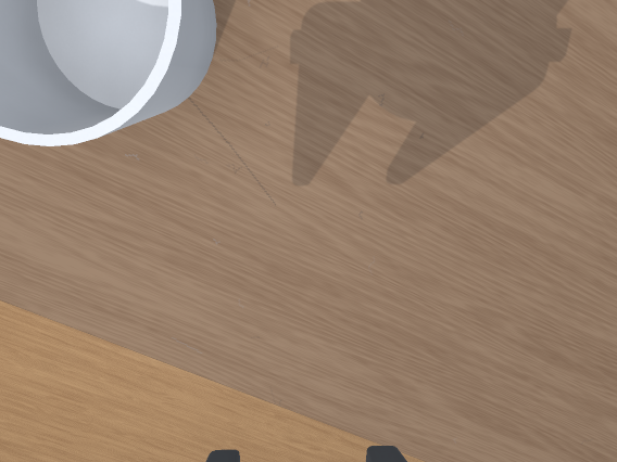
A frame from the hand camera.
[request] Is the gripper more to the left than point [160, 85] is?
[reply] no
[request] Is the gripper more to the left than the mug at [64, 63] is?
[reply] no
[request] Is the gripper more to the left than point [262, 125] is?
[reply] no
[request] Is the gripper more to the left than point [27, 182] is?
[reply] no
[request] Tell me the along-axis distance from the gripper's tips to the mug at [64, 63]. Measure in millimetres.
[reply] 110
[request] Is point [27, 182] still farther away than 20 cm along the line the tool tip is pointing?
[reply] no
